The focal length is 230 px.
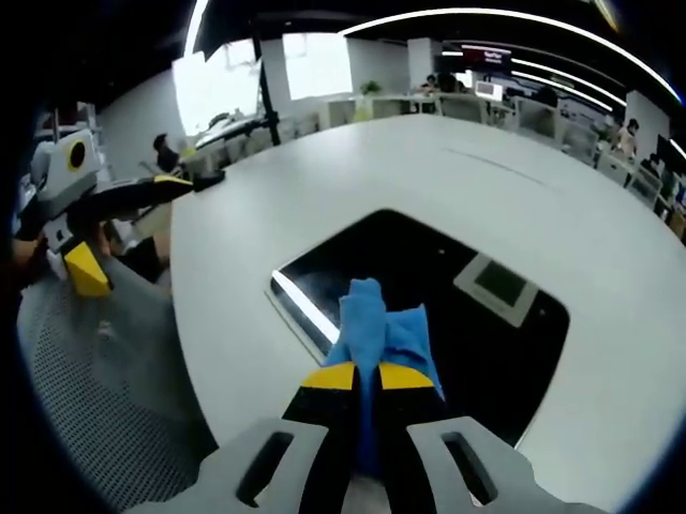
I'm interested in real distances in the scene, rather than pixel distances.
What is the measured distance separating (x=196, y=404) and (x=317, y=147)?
60.3cm

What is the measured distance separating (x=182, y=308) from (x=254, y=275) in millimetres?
92

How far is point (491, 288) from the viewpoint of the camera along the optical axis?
160 mm

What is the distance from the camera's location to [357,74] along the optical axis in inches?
168.12

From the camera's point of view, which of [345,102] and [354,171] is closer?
[354,171]

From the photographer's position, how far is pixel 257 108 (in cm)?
61.3

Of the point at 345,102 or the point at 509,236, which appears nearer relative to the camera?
the point at 509,236

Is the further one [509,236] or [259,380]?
[509,236]

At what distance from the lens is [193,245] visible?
0.267m

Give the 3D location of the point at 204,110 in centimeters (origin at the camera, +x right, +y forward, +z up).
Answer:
(-285.9, 281.9, 286.1)

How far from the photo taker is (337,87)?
4231 mm

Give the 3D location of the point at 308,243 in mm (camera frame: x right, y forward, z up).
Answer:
(-50, 235, 20)

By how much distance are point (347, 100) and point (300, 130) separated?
4.086 ft

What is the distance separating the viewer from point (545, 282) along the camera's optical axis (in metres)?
0.161

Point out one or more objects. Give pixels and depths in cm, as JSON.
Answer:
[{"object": "cleaning cloth", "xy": [377, 327], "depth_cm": 12.0}]

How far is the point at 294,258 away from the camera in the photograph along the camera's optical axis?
0.696 ft

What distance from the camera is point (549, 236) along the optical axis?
206mm

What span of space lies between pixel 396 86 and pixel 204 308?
702.3 centimetres
